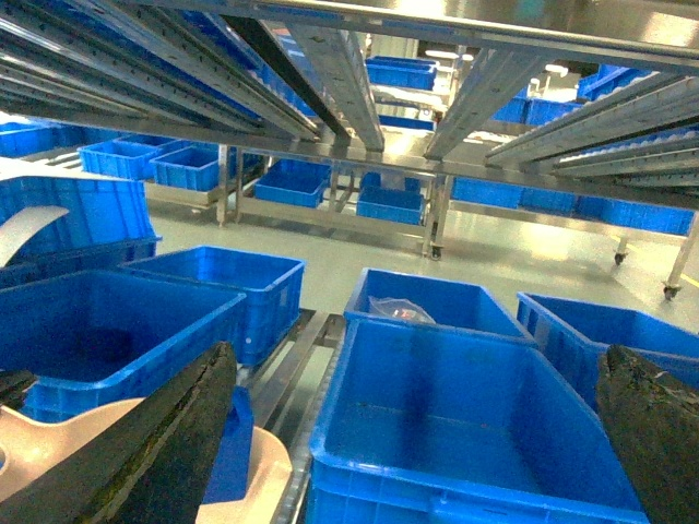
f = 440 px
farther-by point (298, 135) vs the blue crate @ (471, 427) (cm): 31
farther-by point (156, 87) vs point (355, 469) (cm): 28
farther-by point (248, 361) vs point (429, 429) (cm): 14
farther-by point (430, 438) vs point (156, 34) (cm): 37
